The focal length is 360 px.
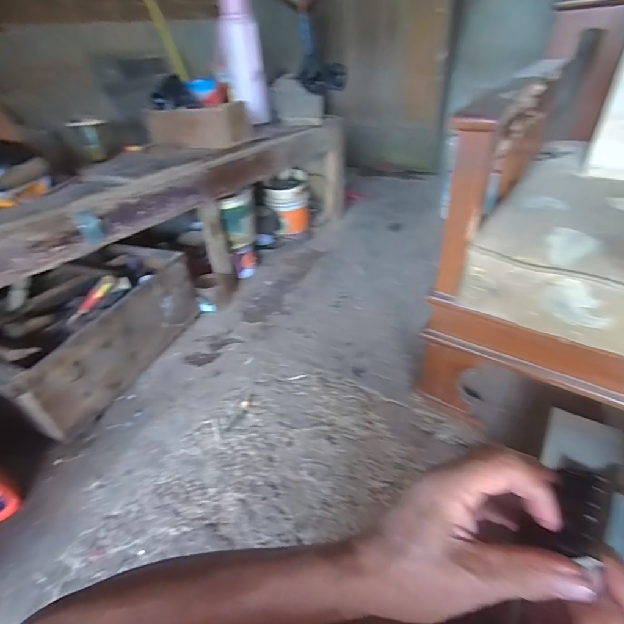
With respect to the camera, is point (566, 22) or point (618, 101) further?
point (566, 22)

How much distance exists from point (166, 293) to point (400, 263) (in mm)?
792

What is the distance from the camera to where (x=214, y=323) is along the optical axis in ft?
3.69

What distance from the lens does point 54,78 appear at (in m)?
0.96

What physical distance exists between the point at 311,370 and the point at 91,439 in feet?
1.73

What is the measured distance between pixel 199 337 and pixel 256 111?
84.9 cm

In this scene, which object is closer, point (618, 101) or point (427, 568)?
point (427, 568)

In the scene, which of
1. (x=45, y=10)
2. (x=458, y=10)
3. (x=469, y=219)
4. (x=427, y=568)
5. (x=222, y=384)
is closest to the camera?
(x=427, y=568)

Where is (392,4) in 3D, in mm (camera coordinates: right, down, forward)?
(415, -1577, 1835)

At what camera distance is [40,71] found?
92.8 centimetres

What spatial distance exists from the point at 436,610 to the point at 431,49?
7.979ft

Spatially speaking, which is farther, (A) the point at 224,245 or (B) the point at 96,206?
(A) the point at 224,245

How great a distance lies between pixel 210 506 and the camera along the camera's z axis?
690mm

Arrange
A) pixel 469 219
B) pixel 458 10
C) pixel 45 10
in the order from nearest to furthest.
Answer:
pixel 469 219, pixel 45 10, pixel 458 10

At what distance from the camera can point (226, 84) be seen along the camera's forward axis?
4.003 ft

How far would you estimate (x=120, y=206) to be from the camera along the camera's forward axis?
80.5 cm

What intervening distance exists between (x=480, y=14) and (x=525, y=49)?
0.27 meters

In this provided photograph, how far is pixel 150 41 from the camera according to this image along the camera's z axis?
4.915 ft

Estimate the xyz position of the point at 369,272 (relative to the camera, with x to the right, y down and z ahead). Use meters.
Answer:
(0.206, -0.141, 1.276)

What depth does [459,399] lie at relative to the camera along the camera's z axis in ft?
2.55

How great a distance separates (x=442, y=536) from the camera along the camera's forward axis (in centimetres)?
21.7

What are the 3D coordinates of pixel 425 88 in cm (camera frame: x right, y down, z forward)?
(65.9, -129.5, 206.9)

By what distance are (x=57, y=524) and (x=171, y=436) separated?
241mm
